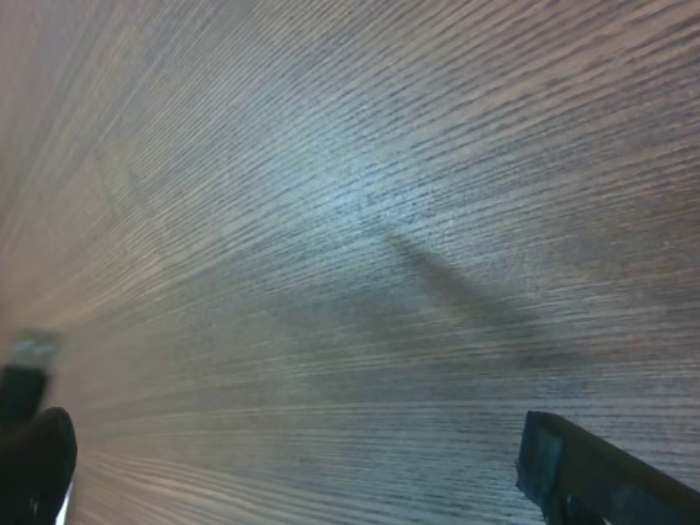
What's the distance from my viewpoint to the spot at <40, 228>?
around 38.6 centimetres
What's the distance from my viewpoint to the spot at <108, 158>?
around 28.5 centimetres
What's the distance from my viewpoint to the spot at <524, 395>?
around 15.6 centimetres
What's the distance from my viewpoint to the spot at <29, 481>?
around 7.5 centimetres
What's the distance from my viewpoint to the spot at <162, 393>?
around 30.9 centimetres
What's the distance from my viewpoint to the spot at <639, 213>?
around 12.6 centimetres
